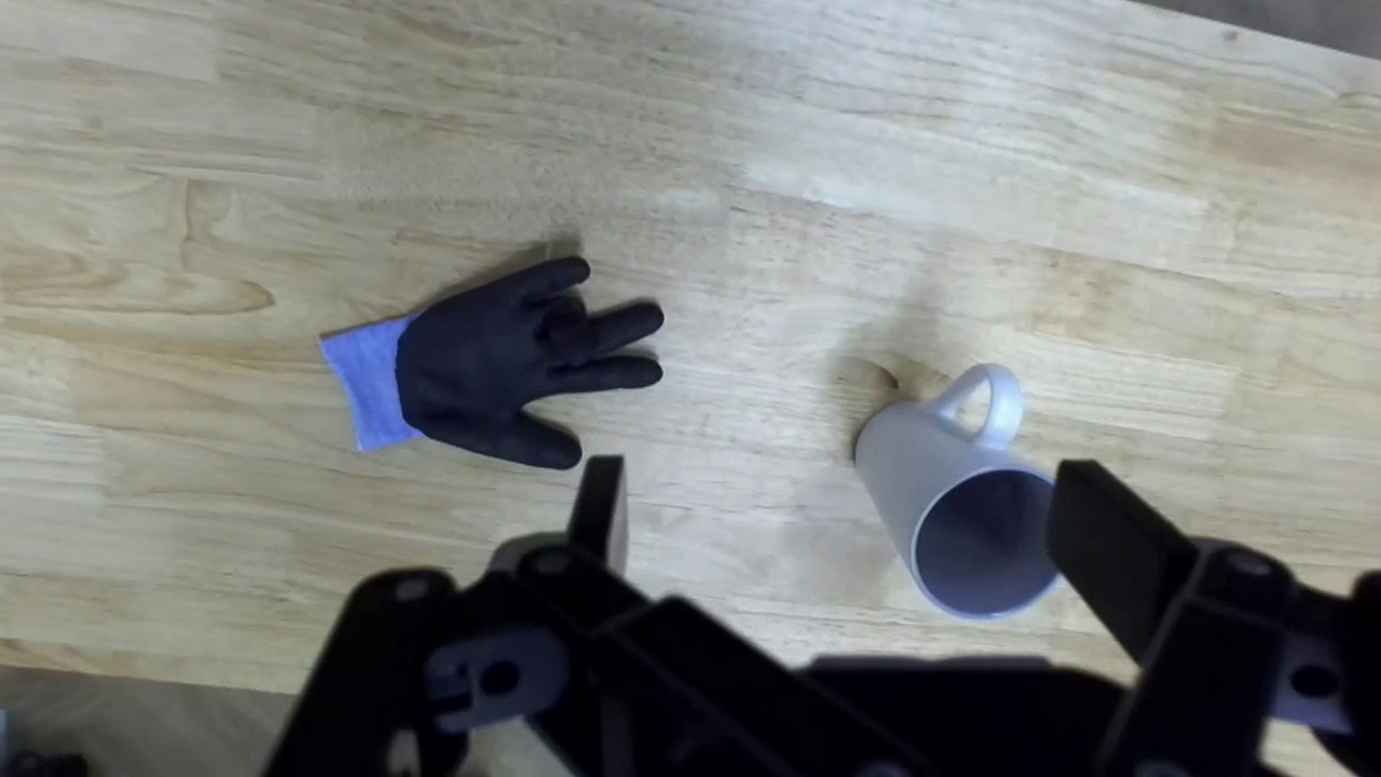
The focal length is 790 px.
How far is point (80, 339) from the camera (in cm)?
44.9
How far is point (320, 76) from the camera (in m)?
0.419
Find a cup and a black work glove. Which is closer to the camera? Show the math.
Cup: at (918, 465), depth ≈ 40.9 cm
Black work glove: at (505, 346), depth ≈ 45.0 cm
Comparison: 40.9 < 45.0
Answer: cup
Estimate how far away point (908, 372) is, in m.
0.493
